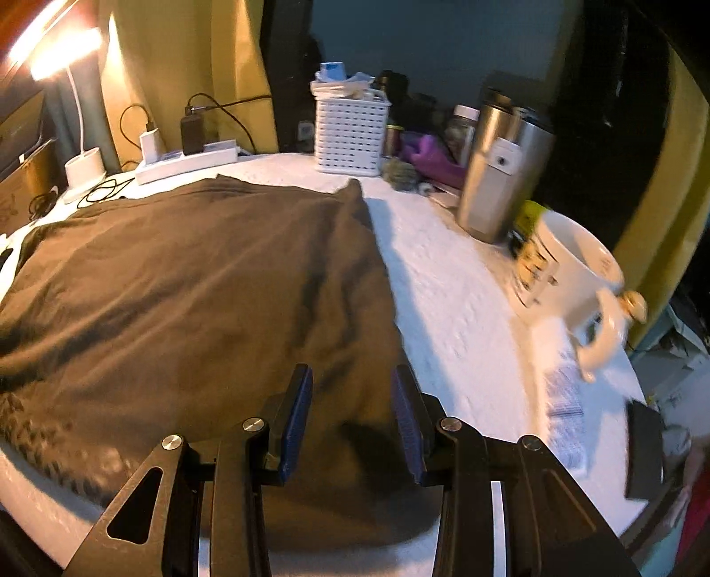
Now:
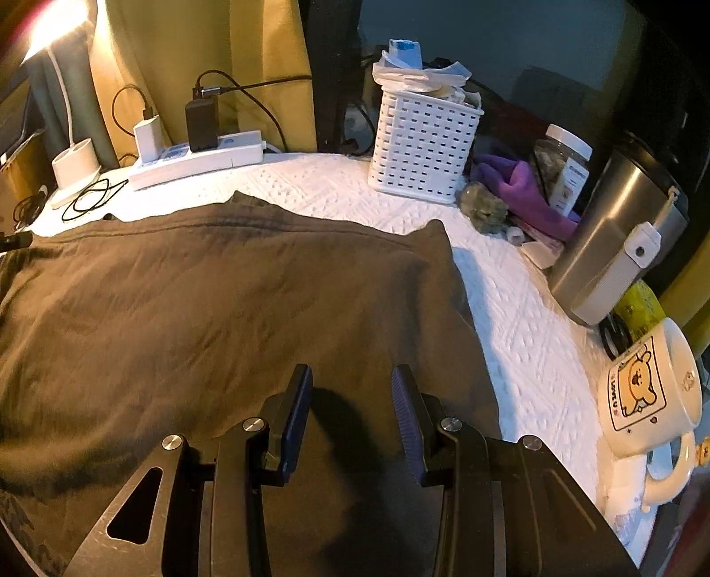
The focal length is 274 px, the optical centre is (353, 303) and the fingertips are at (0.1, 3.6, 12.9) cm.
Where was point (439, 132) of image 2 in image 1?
[358, 123]
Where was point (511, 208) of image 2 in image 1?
[423, 172]
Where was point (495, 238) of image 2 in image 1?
[408, 193]
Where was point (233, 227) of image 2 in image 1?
[212, 192]
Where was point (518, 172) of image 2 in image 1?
[424, 142]
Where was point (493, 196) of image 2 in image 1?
[406, 163]
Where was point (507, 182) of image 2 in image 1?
[418, 152]
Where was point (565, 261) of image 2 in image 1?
[463, 196]
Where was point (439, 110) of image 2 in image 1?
[356, 107]
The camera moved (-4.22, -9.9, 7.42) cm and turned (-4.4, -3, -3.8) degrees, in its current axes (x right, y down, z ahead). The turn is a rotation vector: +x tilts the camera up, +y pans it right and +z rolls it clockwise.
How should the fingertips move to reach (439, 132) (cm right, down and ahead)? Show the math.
Match in image 1: (358, 123)
Lens distortion: too large to triangulate
Depth ~ 20.9 cm
Right of the camera ~ 8.1 cm
Down from the camera ~ -15.9 cm
Offset = (right, down, depth) - fingertips = (8.1, -15.9, 20.9) - (0.1, 3.6, 12.9) = (8.0, -19.5, 8.0) cm
Between the fingers? no
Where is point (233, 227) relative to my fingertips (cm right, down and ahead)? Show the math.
Match in image 1: (212, 192)
Lens distortion: too large to triangulate
Depth ~ 19.4 cm
Right of the camera ~ -9.4 cm
Down from the camera ~ -6.0 cm
Offset = (right, down, depth) - fingertips = (-9.4, -6.0, 19.4) - (0.1, 3.6, 12.9) = (-9.5, -9.6, 6.5) cm
Between the fingers? no
